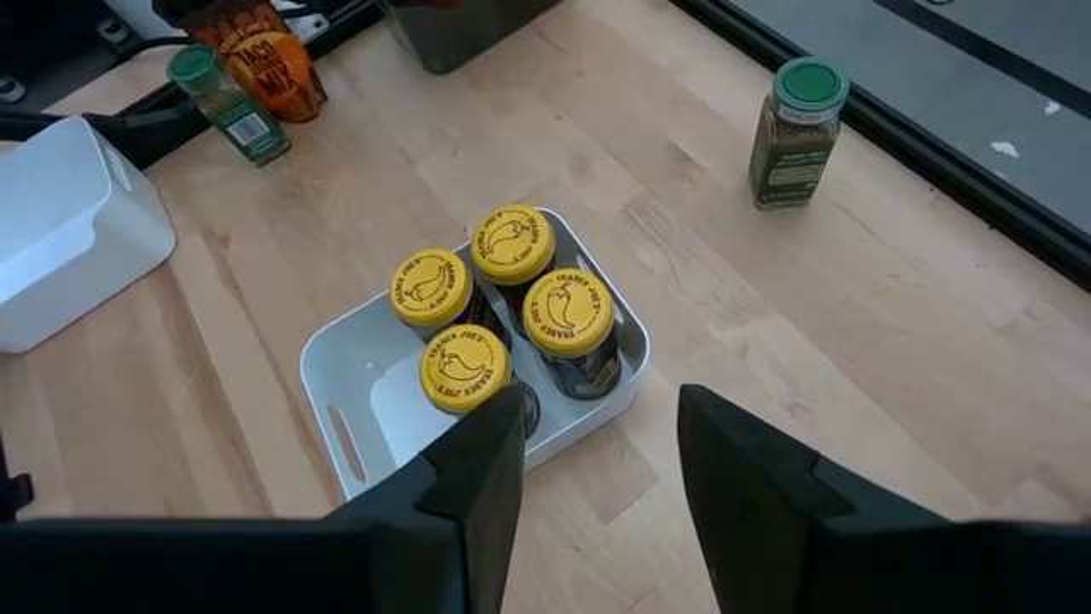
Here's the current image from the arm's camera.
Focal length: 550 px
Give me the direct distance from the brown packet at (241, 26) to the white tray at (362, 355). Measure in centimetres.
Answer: 32.5 cm.
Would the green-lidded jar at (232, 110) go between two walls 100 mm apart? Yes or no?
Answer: Yes.
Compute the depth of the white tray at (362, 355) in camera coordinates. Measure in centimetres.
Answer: 39.8 cm.
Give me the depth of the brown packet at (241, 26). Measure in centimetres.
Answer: 48.2 cm.
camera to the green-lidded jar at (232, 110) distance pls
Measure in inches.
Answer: 19.1 in.
